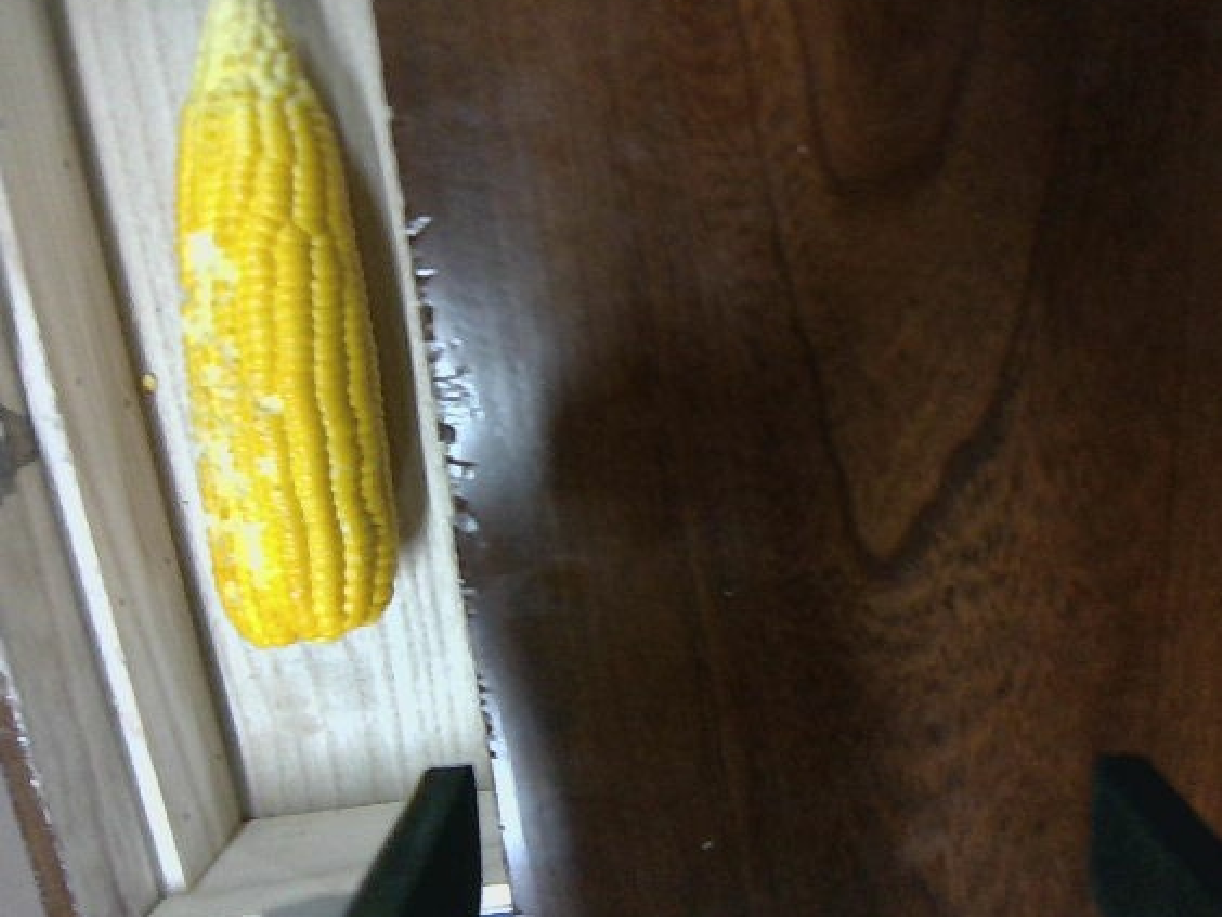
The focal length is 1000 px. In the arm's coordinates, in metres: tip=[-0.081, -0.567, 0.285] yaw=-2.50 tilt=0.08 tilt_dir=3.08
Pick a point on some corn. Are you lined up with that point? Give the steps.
Corn: pixel (276, 321)
Spot straight below the gripper: (732, 609)
Offset right in the picture ≈ -0.114 m
Offset up in the picture ≈ 0.068 m
Picture right, in the arm's axes = (cos(yaw), sin(yaw)) = (cos(-2.50), sin(-2.50)) = (-0.801, -0.598)
Picture up, in the arm's axes = (-sin(yaw), cos(yaw)) = (0.598, -0.801)
Move = offset right × picture right + offset up × picture up = -0.114 × (-0.801, -0.598) + 0.068 × (0.598, -0.801) = (0.132, 0.014) m
Goal = tip + move = (-0.081, -0.567) + (0.132, 0.014) = (0.051, -0.553) m
Length of the move = √(0.132² + 0.014²) = 0.133 m
Lined up (within 0.02 m)? 0.133 ≥ 0.02, so no
